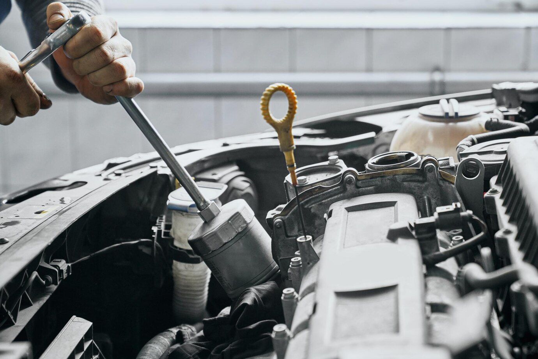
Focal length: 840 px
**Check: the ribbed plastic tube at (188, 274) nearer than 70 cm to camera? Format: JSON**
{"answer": false}

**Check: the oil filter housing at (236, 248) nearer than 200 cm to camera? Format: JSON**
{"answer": true}

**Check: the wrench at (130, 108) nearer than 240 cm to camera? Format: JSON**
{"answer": true}

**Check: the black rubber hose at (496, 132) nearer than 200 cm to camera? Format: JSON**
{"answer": true}

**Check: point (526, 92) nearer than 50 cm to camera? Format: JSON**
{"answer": false}

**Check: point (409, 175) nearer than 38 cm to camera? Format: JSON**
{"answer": false}

